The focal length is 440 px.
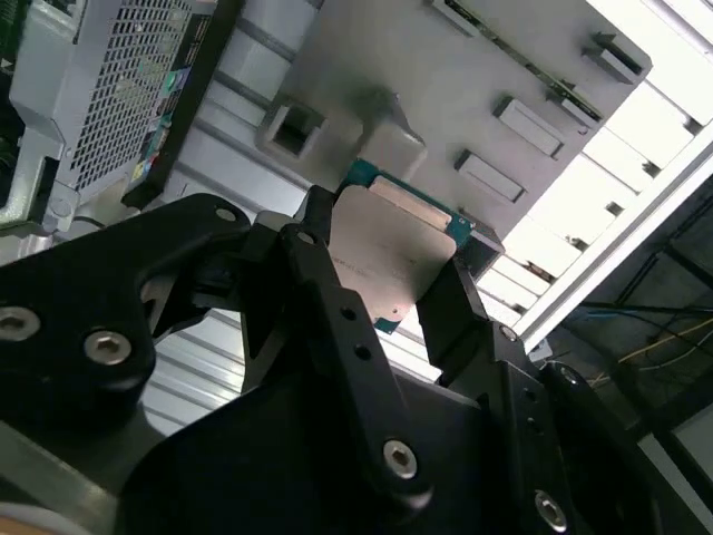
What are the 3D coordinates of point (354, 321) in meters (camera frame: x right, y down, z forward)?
(0.000, 0.011, 0.084)

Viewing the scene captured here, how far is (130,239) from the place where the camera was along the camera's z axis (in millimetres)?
83

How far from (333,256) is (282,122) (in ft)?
0.602

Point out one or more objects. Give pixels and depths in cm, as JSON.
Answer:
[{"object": "cpu", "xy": [388, 250], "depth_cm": 14.4}]

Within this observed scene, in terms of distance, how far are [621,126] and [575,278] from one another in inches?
5.28

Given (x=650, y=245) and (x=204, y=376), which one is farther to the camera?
(x=650, y=245)

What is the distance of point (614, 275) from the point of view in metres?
1.314

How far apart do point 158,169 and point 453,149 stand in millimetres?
227

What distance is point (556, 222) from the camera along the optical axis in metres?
0.374

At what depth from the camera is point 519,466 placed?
7.1 cm

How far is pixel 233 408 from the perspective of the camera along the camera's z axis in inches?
2.61

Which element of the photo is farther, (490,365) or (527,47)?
(527,47)

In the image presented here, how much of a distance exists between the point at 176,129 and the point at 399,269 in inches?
9.76

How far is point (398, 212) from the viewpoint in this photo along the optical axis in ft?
0.451

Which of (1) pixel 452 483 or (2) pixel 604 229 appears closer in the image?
(1) pixel 452 483

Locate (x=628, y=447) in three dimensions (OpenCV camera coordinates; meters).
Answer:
(0.059, 0.039, 0.094)

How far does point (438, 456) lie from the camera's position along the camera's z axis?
74mm

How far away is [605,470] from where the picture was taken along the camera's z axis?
91 mm
